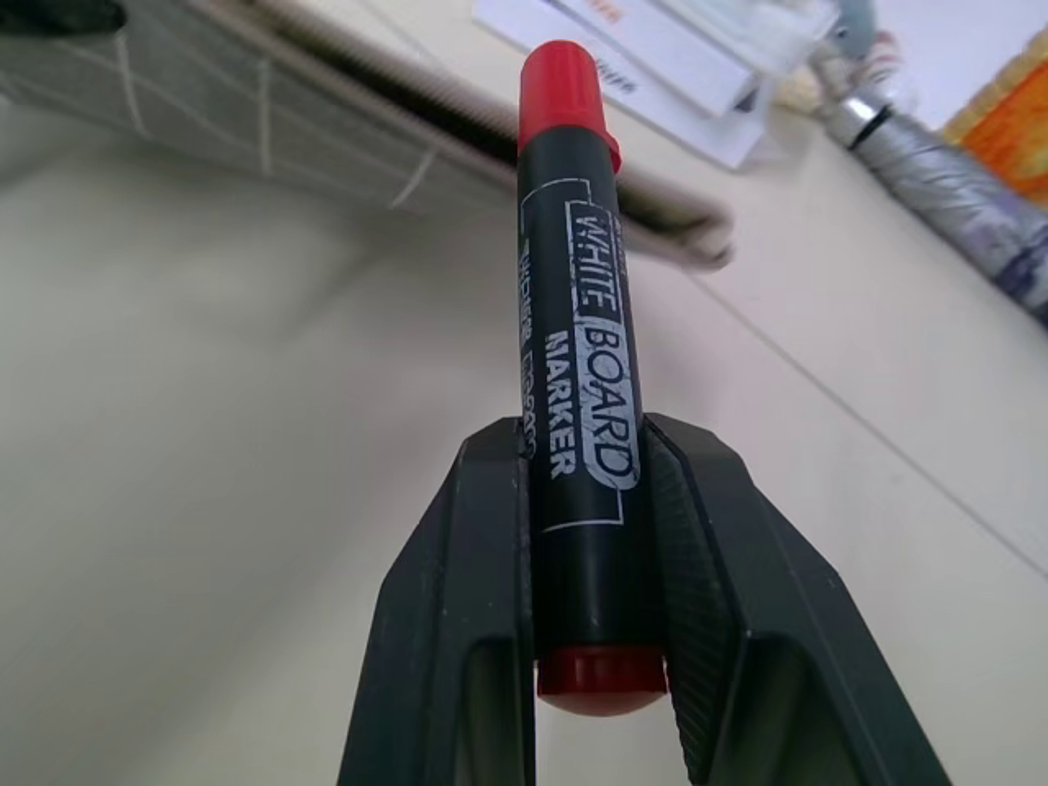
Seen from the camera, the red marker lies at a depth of 9 cm.
